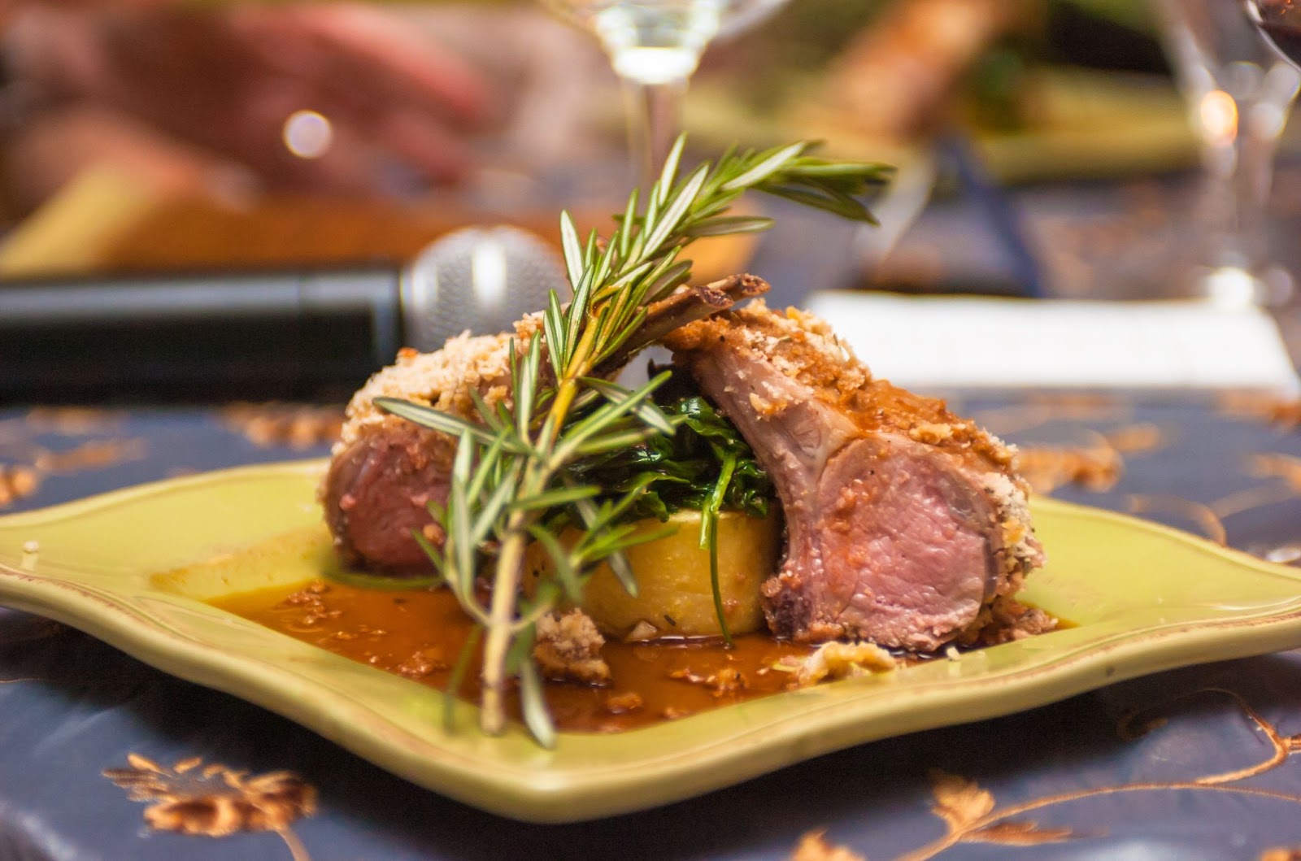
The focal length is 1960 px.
At full length, the lamb chop @ (422,458) measures close to 4.4 inches.
The longest side of the crust crumb @ (838,663) is approximately 0.9 inches.
Of the crust crumb @ (838,663) and the lamb chop @ (422,458), the shallower in depth is the crust crumb.
